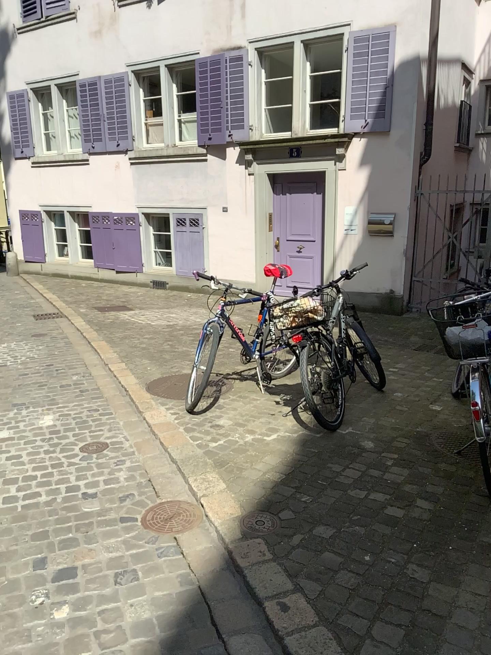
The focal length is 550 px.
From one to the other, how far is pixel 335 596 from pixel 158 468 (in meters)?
1.39

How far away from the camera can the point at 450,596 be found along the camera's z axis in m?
2.06

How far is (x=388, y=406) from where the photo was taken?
13.7 feet

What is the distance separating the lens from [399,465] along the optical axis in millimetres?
3145

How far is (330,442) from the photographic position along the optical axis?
3.43 m

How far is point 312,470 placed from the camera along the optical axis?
3029 mm

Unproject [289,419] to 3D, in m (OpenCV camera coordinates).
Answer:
(0.29, 0.65, 3.76)

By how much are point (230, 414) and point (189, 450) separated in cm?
60

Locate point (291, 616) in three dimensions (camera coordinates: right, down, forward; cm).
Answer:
(16, 103, 193)

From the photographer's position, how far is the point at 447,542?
2408 mm

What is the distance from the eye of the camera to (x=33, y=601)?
2080 millimetres

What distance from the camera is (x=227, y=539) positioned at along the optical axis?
243cm

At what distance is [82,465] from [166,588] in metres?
1.25

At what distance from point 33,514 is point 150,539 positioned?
2.15ft

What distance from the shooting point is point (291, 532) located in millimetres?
2441

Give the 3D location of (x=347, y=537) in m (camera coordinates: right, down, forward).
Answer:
(0.45, 0.93, 2.41)
